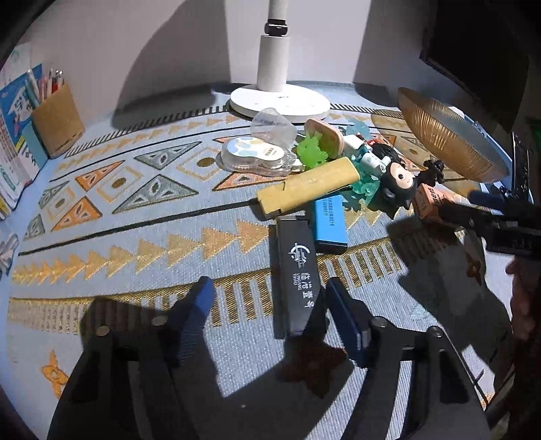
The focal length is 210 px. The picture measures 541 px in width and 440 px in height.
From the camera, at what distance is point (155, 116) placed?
0.27 m

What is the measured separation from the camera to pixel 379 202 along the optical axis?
0.582ft

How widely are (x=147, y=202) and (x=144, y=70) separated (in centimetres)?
30.1

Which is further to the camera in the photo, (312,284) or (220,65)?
(220,65)

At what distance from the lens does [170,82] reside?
28.8cm

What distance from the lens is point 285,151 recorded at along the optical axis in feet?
0.62

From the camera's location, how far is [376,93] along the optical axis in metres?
0.37

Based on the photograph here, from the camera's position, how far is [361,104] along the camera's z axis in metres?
0.34

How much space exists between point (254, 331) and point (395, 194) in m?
0.15

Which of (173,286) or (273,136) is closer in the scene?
(173,286)

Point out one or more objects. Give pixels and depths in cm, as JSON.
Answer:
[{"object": "patterned mat", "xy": [135, 237], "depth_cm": 14.1}]

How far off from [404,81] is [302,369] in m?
0.63

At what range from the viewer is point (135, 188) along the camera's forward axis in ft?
0.56

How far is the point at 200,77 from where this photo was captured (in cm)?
29.9

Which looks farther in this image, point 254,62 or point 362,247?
point 254,62

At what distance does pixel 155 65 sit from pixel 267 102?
0.23 meters

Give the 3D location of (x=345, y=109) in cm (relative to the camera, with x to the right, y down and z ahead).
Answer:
(13.8, -20.9, 31.2)

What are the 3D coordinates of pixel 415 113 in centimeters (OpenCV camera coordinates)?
(22.1, -16.9, 21.8)
